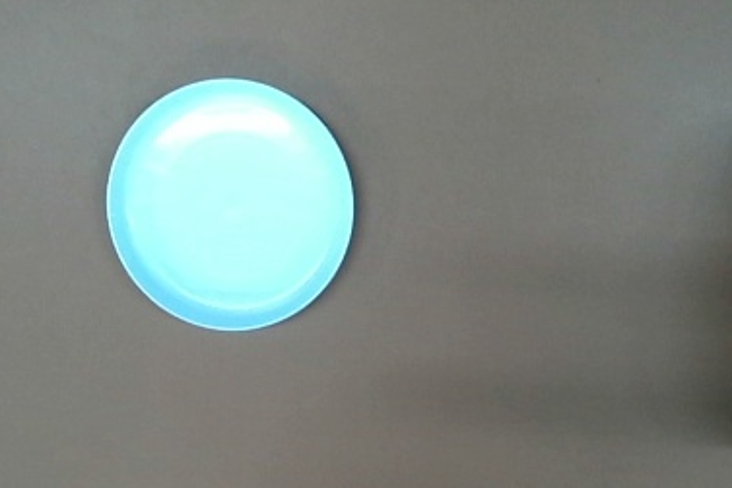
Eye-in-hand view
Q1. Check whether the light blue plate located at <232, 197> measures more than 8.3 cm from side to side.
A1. yes

